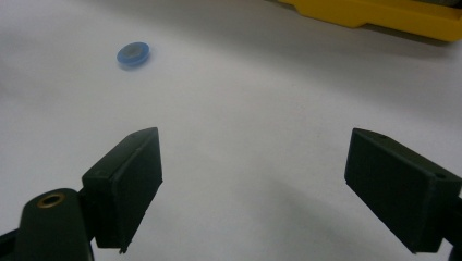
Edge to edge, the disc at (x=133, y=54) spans 30 millimetres.
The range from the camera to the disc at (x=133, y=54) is 210 millimetres.
